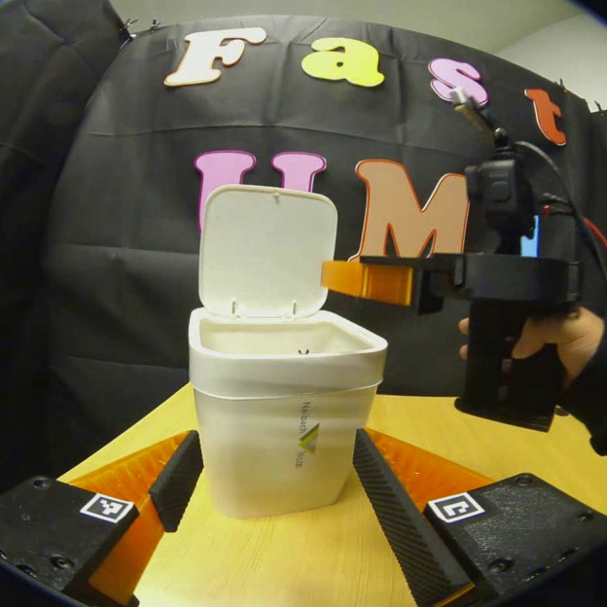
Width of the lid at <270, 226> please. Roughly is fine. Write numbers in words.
One hundred eighty-five millimetres
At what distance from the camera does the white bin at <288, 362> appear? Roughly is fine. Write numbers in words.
Two hundred fifty-three millimetres
